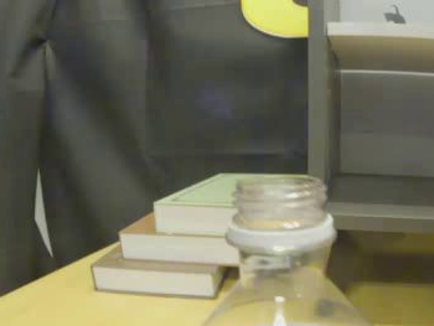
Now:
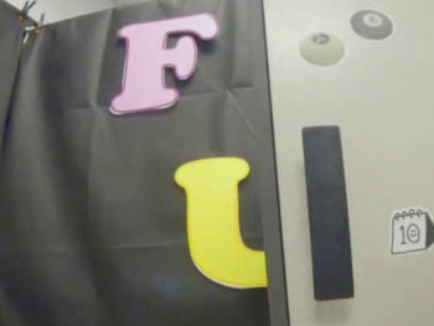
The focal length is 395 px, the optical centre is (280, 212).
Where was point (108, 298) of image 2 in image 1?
[158, 55]
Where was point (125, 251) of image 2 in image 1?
[181, 14]
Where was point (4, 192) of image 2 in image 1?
out of view
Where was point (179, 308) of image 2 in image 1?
[224, 58]
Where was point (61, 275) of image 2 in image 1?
[116, 40]
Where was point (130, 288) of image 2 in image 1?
[181, 44]
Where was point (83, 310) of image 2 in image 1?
[132, 69]
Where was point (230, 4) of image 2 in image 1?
out of view
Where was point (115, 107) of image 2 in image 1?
out of view
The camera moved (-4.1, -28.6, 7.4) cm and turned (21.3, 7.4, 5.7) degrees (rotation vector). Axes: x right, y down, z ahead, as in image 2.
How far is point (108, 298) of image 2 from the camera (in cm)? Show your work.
Match in image 1: (158, 55)
Lens distortion: too large to triangulate
Estimated depth ≈ 83.5 cm
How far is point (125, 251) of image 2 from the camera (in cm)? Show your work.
Match in image 1: (181, 14)
Lens distortion: too large to triangulate
Estimated depth ≈ 85.9 cm
